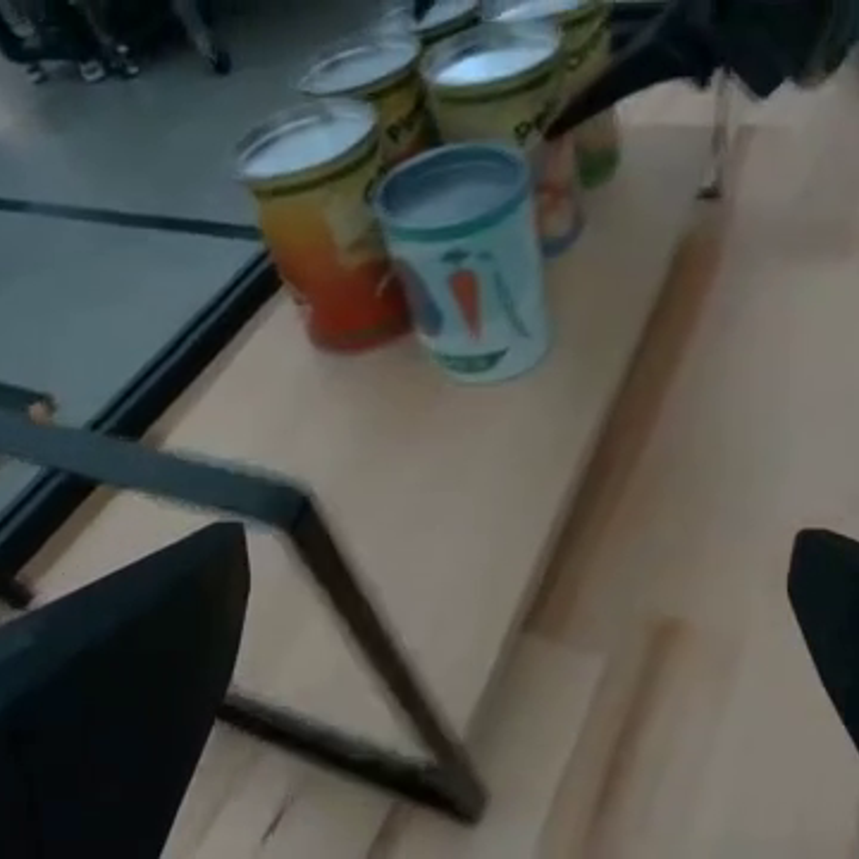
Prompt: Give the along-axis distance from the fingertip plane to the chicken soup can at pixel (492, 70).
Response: about 281 mm

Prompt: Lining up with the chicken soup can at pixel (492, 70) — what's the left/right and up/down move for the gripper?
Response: left by 0 mm, then up by 92 mm

